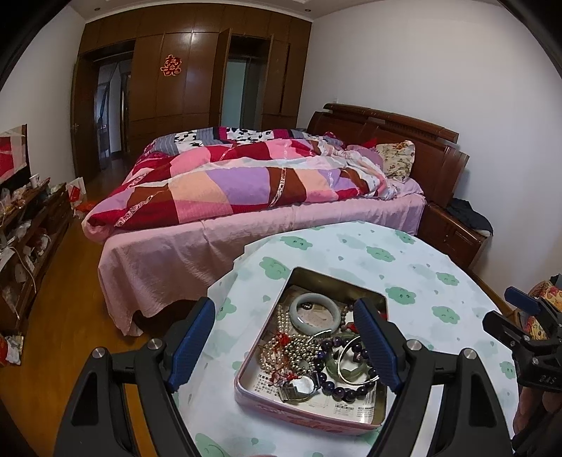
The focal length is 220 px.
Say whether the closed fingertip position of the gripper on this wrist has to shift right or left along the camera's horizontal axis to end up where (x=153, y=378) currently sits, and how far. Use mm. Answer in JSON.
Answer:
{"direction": "left", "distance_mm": 44}

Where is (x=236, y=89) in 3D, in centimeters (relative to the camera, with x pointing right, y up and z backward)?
(-84.6, 274.2, -311.0)

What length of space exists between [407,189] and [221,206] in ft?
4.34

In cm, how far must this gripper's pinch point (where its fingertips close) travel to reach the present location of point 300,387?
13.3

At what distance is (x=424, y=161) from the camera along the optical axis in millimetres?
1373

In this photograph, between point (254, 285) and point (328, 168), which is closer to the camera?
point (254, 285)

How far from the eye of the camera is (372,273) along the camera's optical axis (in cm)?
39.6

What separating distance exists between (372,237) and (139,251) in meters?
0.72

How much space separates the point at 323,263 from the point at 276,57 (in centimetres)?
337.3

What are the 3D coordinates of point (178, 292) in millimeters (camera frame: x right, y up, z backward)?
(-416, -199, -768)

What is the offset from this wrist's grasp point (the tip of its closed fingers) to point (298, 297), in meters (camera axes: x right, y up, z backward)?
(0.021, -0.044, -0.171)

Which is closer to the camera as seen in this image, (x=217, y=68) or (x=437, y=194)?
(x=437, y=194)

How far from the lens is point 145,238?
0.63 m

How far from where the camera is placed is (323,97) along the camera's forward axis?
8.436ft

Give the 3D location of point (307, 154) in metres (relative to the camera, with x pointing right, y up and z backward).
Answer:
(0.156, 0.555, -1.292)

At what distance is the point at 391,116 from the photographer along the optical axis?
5.296 ft

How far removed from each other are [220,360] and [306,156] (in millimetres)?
1249

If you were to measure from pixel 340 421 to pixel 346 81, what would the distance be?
3063 mm

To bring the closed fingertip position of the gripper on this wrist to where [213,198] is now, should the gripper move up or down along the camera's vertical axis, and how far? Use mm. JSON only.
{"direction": "up", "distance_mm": 198}

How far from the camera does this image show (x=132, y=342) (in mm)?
726

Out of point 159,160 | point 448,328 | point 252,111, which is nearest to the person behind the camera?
point 448,328

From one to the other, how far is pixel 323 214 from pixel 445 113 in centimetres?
158.7

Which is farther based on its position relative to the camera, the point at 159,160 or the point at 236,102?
the point at 236,102

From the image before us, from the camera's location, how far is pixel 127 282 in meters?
0.64

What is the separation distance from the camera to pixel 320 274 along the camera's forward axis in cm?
31.1

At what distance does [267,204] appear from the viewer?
874mm

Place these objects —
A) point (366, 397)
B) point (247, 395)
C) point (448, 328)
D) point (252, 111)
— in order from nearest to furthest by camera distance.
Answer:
1. point (247, 395)
2. point (366, 397)
3. point (448, 328)
4. point (252, 111)
